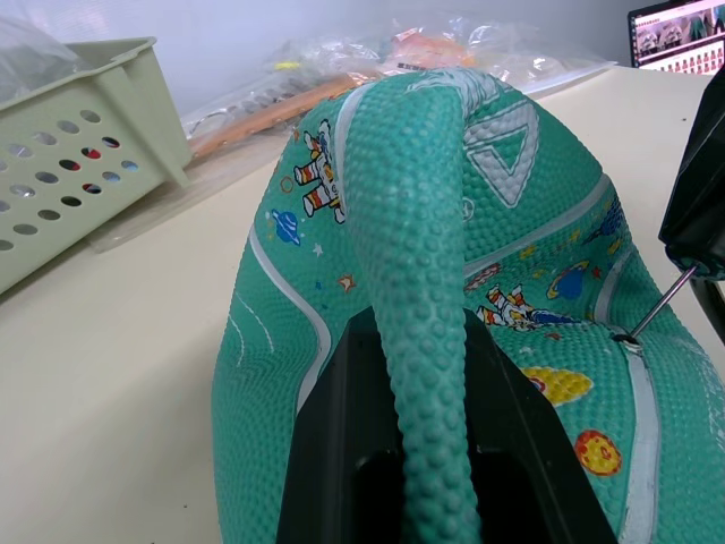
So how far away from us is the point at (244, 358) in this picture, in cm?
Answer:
About 13.8 cm.
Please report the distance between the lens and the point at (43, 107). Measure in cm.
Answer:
About 29.5 cm.
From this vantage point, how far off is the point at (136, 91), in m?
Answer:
About 0.344 m.
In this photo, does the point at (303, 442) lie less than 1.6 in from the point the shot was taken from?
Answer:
No.
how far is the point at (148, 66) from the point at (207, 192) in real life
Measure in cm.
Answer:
About 11.0 cm.
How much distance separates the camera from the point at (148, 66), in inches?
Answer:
About 13.8 in.
